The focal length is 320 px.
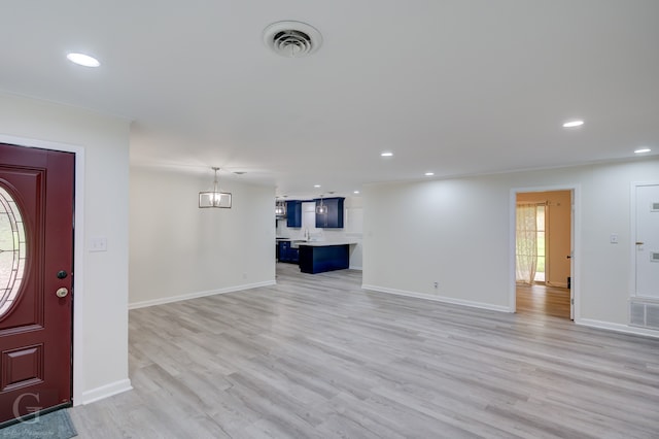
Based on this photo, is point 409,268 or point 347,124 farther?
point 409,268

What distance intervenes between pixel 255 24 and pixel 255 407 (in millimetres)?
2707

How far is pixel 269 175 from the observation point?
20.2ft

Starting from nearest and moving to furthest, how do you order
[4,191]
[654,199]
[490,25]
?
[490,25], [4,191], [654,199]

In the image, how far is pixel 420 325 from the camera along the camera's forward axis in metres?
4.79

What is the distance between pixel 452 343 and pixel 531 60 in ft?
10.9

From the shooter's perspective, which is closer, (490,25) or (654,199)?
(490,25)

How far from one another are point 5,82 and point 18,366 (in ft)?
6.61

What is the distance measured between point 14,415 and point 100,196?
1.71 metres

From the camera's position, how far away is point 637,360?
11.7ft

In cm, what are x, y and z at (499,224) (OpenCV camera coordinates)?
(297, 8, 559)

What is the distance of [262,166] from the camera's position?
515 cm

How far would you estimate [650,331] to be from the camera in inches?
171

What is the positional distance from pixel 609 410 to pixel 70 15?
436 centimetres

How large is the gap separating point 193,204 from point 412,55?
566 centimetres

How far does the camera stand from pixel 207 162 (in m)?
4.86

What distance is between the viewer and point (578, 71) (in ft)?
6.52

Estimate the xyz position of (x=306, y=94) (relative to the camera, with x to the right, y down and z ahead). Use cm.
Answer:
(-17, -91, 235)

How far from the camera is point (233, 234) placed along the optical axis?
710 centimetres

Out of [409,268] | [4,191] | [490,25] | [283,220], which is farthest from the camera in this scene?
[283,220]

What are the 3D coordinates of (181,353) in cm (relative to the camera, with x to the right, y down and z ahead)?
(-169, 154, 367)

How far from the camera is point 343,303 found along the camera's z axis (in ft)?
20.0

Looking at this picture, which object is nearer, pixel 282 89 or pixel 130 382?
pixel 282 89
